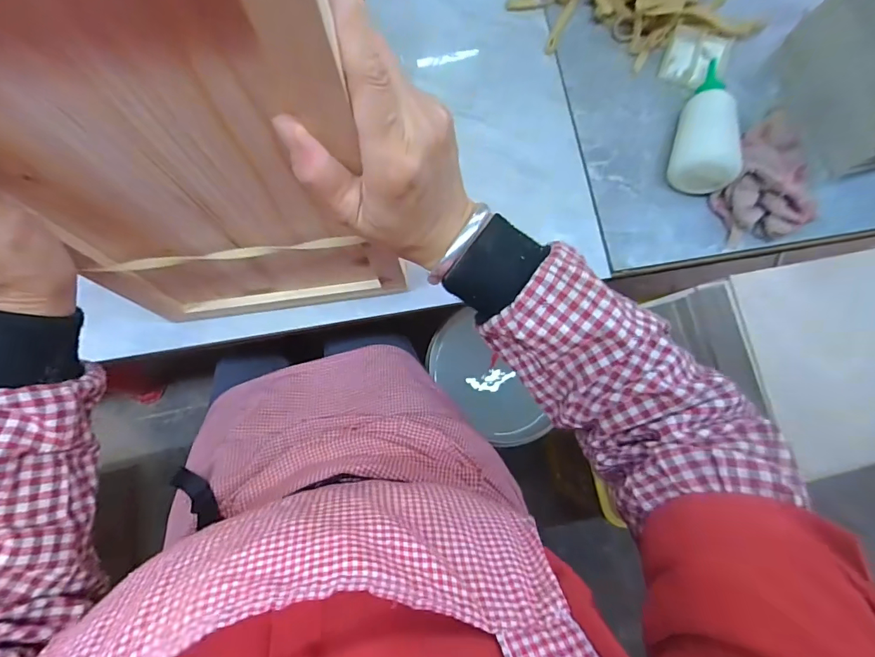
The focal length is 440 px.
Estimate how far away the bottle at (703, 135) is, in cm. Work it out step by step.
Opposite edges: (716, 60), (683, 193)
Actual size ≈ 14.8 cm
Apparent size = √((716 - 683)² + (193 - 60)²) = 137 px
Depth = focal length · actual size / apparent size = 440 · 14.8 / 137 = 47.5 cm
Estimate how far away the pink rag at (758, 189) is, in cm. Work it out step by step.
Opposite edges: (749, 128), (796, 231)
Actual size ≈ 12.1 cm
Apparent size = √((796 - 749)² + (231 - 128)²) = 113 px
Depth = focal length · actual size / apparent size = 440 · 12.1 / 113 = 47.1 cm
